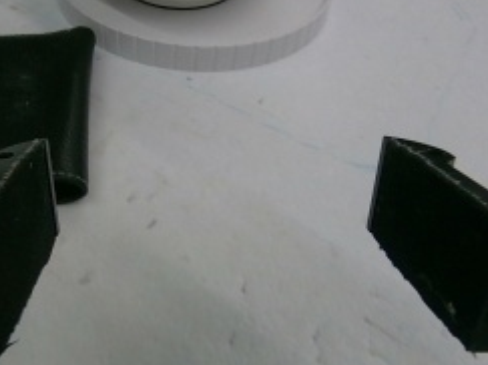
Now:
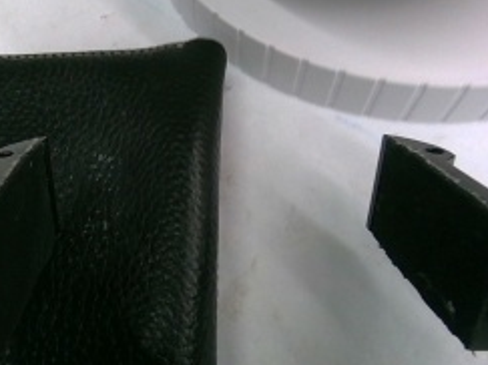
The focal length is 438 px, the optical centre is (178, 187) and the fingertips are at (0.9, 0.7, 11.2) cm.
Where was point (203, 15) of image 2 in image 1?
[83, 19]
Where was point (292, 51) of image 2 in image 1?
[130, 33]
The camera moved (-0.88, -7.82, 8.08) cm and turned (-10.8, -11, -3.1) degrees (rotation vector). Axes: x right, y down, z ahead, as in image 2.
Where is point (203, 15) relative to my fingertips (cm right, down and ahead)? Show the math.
Match in image 1: (83, 19)
Lens distortion: small
With the camera's turn undone = (83, 19) rotated by (10.8, 11, 3.1) degrees = (176, -83)
Disparity in y = -83 - 15 = -98 px
Pixels from centre = -83 - 187 = -270 px
Depth = (focal length · move down - pixels from centre · move ahead) / disparity = (438 · (-7.82) - (-270) · 8.08) / (-98) = (-3425.16 - (-2181.6)) / (-98) = -1243.56 / (-98) = 12.7 cm
Right of the camera = (x - centre x) · depth / focal length = (203 - 178) · 12.7 / 438 = 0.7 cm
Down from the camera = (y - centre y) · depth / focal length = (15 - 187) · 12.7 / 438 = -5.0 cm
From the fingertips = (right, down, depth) - fingertips = (0.7, -5.0, 12.7) - (0.9, 0.7, 11.2) = (-0.2, -5.7, 1.5) cm
Would the fingertips close on that exact spot? no
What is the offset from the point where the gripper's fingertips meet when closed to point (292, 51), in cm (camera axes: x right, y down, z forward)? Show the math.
Match in image 1: (130, 33)
Lens distortion: small
With the camera's turn undone = (130, 33) rotated by (10.8, 11, 3.1) degrees = (226, -68)
Disparity in y = -68 - 51 = -119 px
Pixels from centre = -68 - 187 = -255 px
Depth = (focal length · move down - pixels from centre · move ahead) / disparity = (438 · (-7.82) - (-255) · 8.08) / (-119) = (-3425.16 - (-2060.4)) / (-119) = -1364.76 / (-119) = 11.5 cm
Right of the camera = (x - centre x) · depth / focal length = (292 - 178) · 11.5 / 438 = 3.0 cm
Down from the camera = (y - centre y) · depth / focal length = (51 - 187) · 11.5 / 438 = -3.6 cm
From the fingertips = (right, down, depth) - fingertips = (3.0, -3.6, 11.5) - (0.9, 0.7, 11.2) = (2.1, -4.3, 0.3) cm
Would the fingertips close on that exact spot? no
